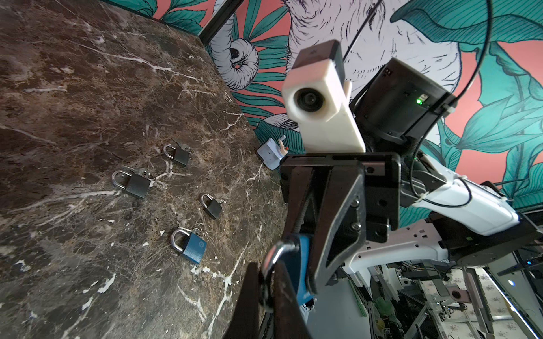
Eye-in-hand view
- the blue padlock at (193, 246) end-to-end length: 6.1 centimeters
- lens-to-blue padlock at (193, 246) distance: 32.2 centimeters
